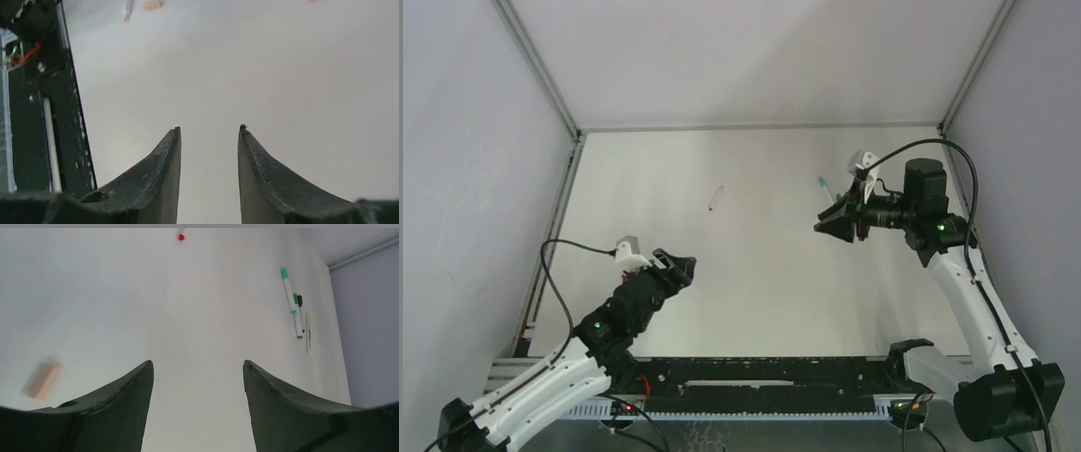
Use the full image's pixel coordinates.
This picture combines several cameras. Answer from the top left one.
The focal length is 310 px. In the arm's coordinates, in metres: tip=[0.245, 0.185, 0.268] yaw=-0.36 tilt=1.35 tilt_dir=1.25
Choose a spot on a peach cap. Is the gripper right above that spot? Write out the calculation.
Peach cap: pixel (153, 4)
Where the gripper would land: (254, 206)
Error right in the picture ≈ -0.153 m
Error up in the picture ≈ 0.339 m
Picture right, in the arm's axes = (cos(yaw), sin(yaw)) = (cos(-0.36), sin(-0.36)) = (0.936, -0.352)
Picture up, in the arm's axes = (-sin(yaw), cos(yaw)) = (0.352, 0.936)
Move = error right × picture right + error up × picture up = -0.153 × (0.936, -0.352) + 0.339 × (0.352, 0.936) = (-0.024, 0.371) m
New position = tip + move = (0.245, 0.185) + (-0.024, 0.371) = (0.221, 0.556) m
Length of the move = √((-0.024)² + 0.371²) = 0.372 m
Lined up (within 0.02 m)? 0.372 ≥ 0.02, so no
